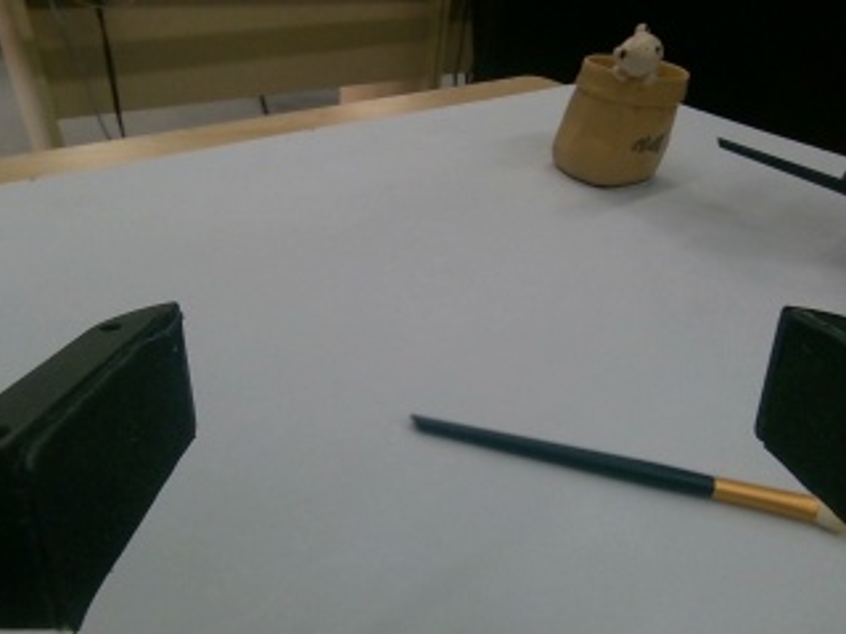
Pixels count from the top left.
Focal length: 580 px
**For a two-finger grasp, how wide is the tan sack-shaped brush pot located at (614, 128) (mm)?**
74

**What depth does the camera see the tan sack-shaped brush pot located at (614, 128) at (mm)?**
393

